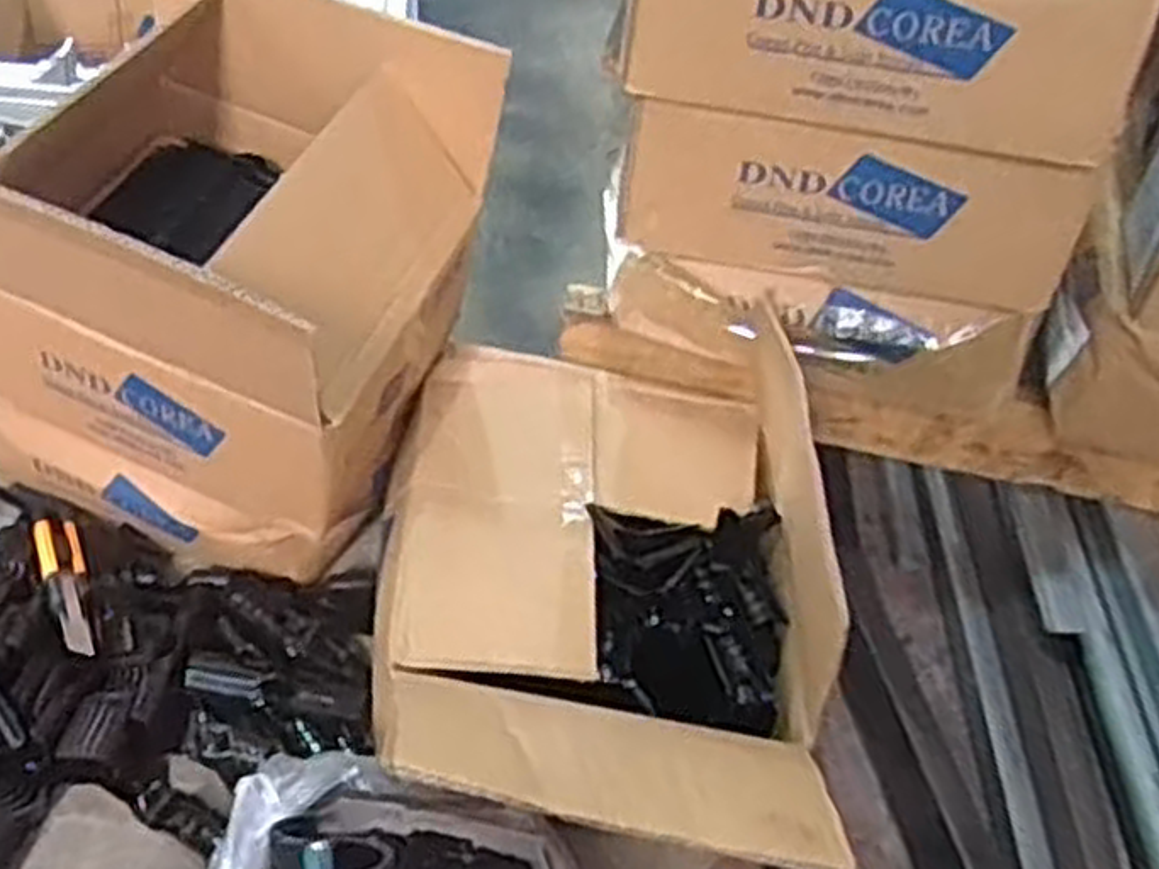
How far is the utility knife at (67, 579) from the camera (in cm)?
91.3
